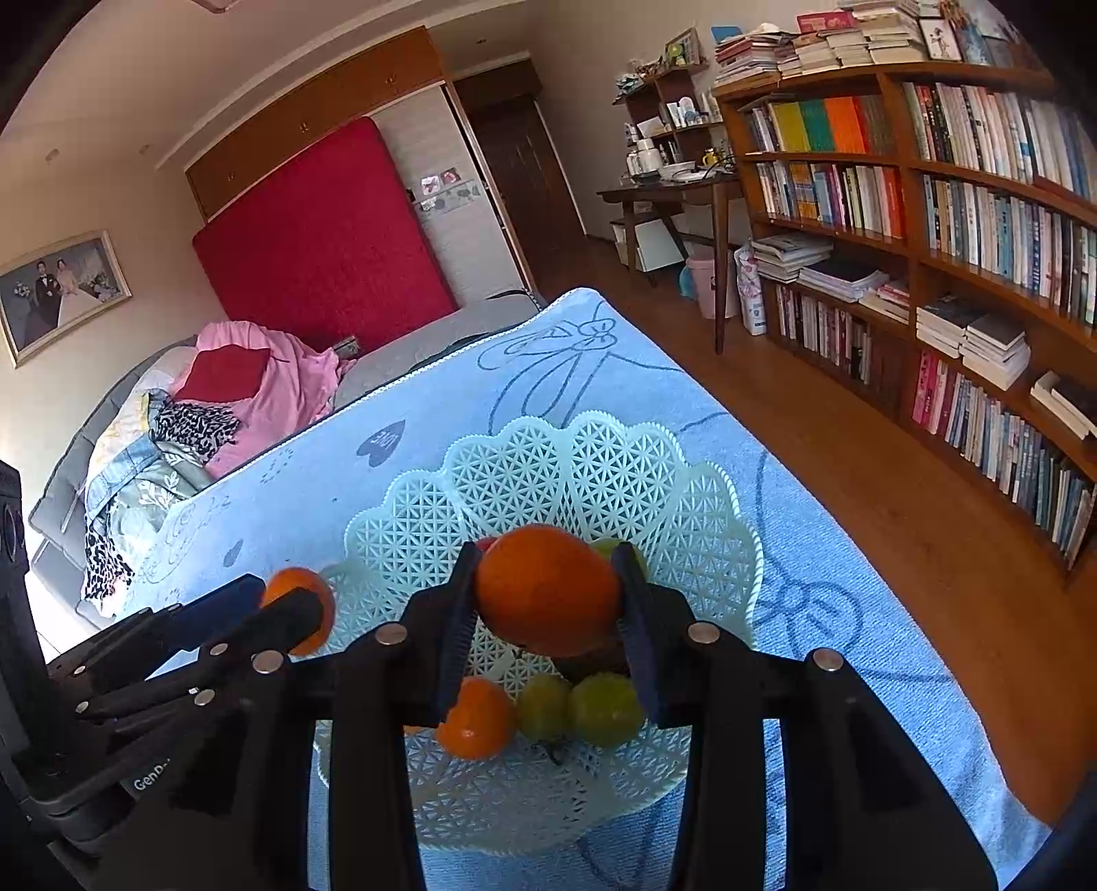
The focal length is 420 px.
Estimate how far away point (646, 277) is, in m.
2.71
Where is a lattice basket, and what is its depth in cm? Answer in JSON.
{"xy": [600, 478], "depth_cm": 22.9}
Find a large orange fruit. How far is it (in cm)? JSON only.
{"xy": [546, 595], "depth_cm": 9.2}
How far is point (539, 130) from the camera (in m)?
4.29
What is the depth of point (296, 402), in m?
1.58
